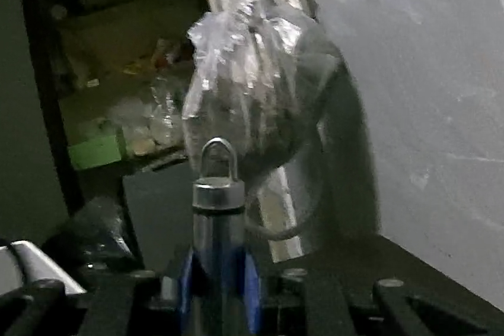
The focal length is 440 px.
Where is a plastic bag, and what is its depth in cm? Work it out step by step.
Location: (265, 61)
Opposite edges: (195, 65), (318, 121)
Size in the image = √((318 - 195)² + (121 - 65)²) = 135 px
Real size ≈ 18.8 cm
Depth = focal length × real size / size in the image = 440 × 18.8 / 135 = 61.3 cm
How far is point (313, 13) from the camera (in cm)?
68.4
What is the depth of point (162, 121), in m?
2.14
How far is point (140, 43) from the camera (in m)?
2.12
